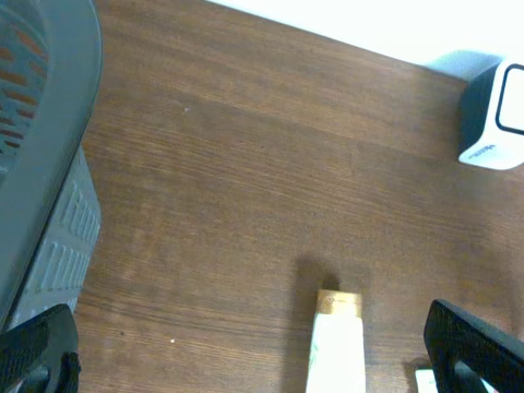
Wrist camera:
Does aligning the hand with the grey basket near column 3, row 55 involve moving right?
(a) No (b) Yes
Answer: (a) No
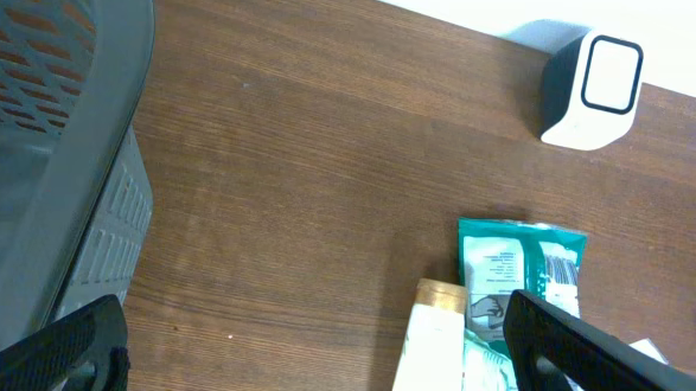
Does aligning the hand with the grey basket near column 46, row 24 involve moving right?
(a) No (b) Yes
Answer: (a) No
